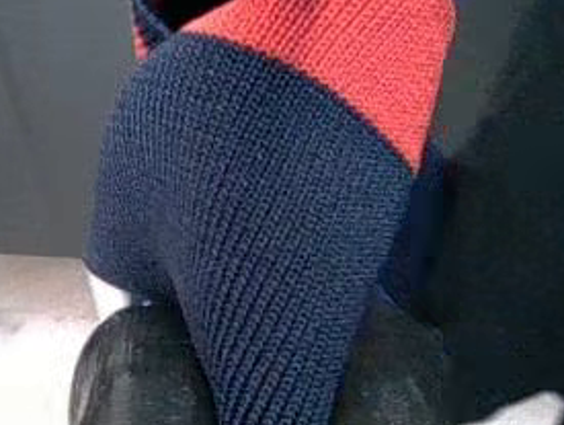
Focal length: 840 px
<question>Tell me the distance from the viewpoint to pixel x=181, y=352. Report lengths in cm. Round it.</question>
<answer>The depth is 7 centimeters.</answer>
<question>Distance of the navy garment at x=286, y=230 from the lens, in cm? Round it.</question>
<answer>Approximately 7 centimeters.</answer>
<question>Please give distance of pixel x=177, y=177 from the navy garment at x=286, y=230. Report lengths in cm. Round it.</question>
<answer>Looks like 1 centimeter.</answer>
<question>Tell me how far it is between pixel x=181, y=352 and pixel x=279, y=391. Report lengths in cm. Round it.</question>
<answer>~1 centimeter</answer>
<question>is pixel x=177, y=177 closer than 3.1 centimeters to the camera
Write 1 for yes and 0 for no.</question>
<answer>0</answer>
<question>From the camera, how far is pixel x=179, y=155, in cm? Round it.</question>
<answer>Maybe 7 centimeters.</answer>
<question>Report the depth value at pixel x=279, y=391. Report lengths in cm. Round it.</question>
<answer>Estimated at 7 centimeters.</answer>
